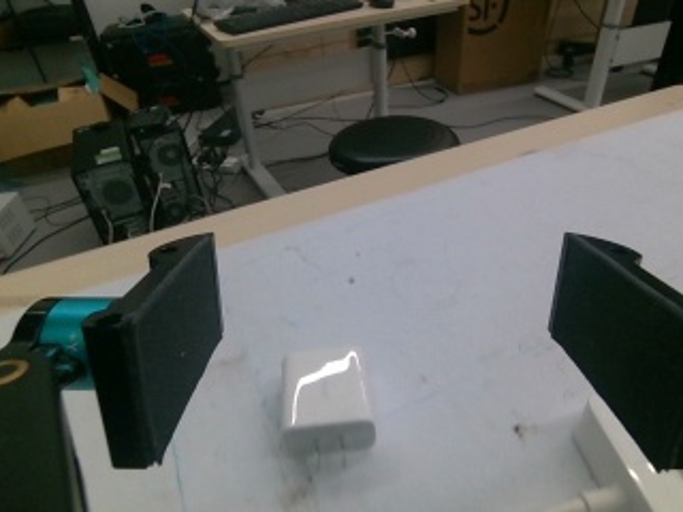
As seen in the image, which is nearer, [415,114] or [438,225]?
[438,225]

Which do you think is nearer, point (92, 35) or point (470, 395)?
point (470, 395)

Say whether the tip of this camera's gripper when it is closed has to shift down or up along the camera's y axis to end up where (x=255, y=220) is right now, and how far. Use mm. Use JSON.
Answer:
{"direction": "up", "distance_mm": 42}

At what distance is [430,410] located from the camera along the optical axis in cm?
25.9

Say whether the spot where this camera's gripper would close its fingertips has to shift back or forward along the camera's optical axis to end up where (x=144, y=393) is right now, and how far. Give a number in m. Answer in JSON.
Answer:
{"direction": "back", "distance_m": 0.044}

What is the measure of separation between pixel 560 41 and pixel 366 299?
2892 mm

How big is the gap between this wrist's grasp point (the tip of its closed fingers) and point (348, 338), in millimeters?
199

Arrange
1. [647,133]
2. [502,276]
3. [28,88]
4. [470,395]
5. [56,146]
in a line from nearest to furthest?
[470,395]
[502,276]
[647,133]
[56,146]
[28,88]

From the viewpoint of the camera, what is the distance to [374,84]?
1.886 metres

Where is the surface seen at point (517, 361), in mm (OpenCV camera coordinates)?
(107, 64, 280)

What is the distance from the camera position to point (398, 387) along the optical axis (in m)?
0.274

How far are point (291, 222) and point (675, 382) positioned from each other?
1.287ft

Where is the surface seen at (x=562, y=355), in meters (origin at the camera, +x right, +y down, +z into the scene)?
(0.135, 0.061, 0.281)

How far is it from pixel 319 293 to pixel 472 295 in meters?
0.111

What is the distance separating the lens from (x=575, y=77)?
261.8 cm

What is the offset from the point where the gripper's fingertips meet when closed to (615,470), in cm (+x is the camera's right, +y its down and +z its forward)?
(11.0, 8.7, 8.8)

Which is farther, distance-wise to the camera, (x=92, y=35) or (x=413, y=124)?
(x=92, y=35)

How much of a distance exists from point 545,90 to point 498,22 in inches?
17.14

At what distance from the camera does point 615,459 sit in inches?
7.93

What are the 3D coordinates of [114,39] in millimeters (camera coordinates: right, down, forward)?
(-1188, -1134, 2419)

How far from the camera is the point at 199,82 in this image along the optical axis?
8.691ft

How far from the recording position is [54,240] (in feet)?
5.633

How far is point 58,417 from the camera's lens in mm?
54

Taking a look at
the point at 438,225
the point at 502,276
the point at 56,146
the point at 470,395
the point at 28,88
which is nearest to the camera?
the point at 470,395

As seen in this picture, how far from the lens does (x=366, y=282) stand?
34.9cm

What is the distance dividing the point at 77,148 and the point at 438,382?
153.3 centimetres

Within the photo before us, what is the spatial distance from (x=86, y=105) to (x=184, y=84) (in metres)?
0.696
